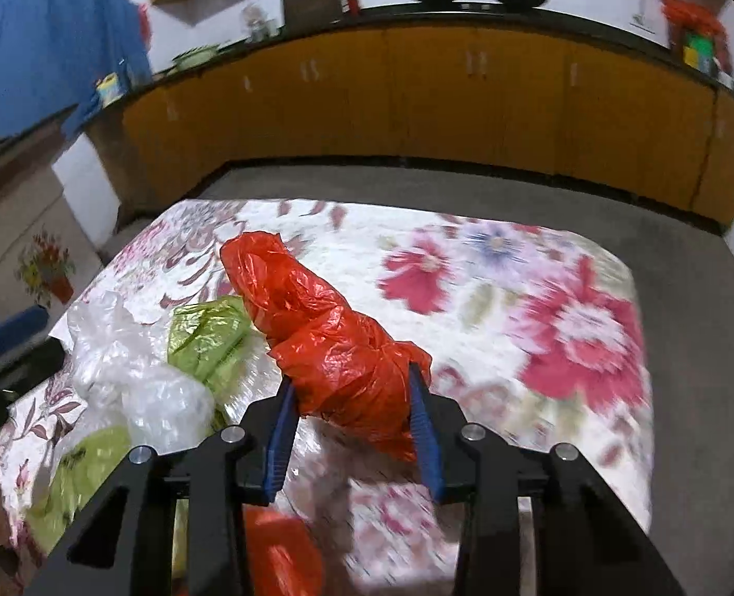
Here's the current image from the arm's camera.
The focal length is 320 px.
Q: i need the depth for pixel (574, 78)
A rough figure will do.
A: It's about 83 cm away.
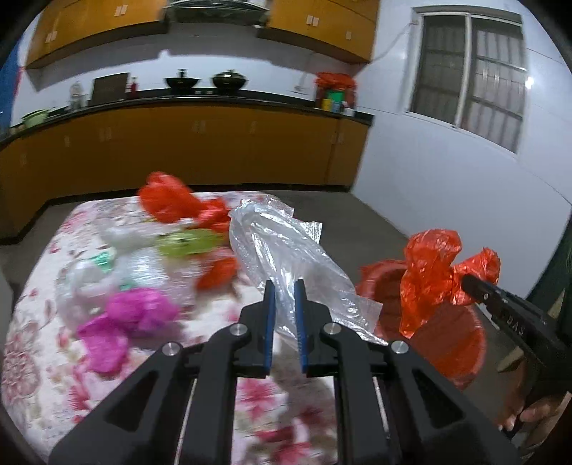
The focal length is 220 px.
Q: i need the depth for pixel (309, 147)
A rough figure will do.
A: It's about 179 cm away.
